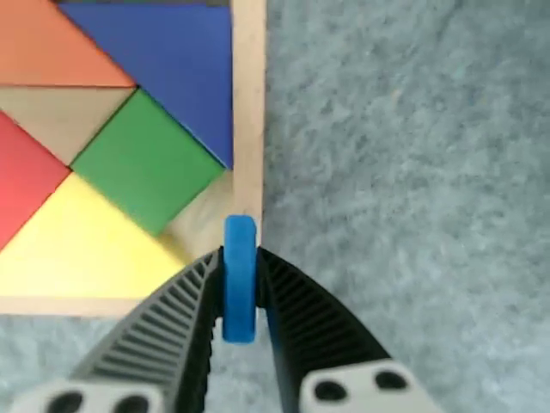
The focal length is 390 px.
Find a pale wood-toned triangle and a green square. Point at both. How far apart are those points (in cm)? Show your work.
Pale wood-toned triangle: at (60, 116), depth ≈ 11.9 cm
Green square: at (147, 164), depth ≈ 12.4 cm
Gap in the image plane ≈ 2.8 cm
Depth gap = 12.4 - 11.9 = 0.5 cm
Straight-line distance = √(gap in the image plane² + depth gap²) = √(2.8² + 0.5²) = 2.8 cm
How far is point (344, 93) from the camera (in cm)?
12.2
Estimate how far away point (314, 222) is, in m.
0.141
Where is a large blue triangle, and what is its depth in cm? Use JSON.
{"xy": [173, 60], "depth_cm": 11.2}
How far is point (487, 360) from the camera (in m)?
0.167
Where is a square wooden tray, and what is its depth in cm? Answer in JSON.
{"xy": [247, 103], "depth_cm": 11.6}
